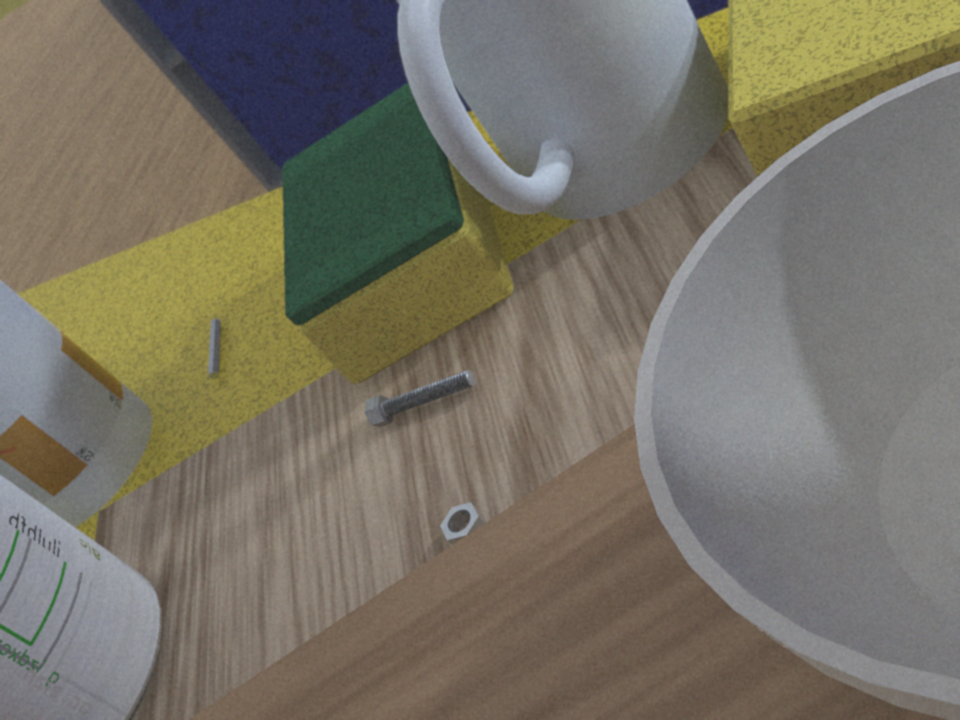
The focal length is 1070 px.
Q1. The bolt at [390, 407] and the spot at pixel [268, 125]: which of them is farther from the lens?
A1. The spot at pixel [268, 125].

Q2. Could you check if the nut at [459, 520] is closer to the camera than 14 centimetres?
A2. No.

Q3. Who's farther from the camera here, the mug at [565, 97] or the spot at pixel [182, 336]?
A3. The spot at pixel [182, 336].

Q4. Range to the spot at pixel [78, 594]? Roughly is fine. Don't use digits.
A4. Twenty-eight centimetres.

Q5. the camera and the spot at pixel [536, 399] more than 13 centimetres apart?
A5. Yes.

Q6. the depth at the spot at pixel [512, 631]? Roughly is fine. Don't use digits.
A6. Twenty-two centimetres.

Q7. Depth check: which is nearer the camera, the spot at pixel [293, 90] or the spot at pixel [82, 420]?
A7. The spot at pixel [82, 420].

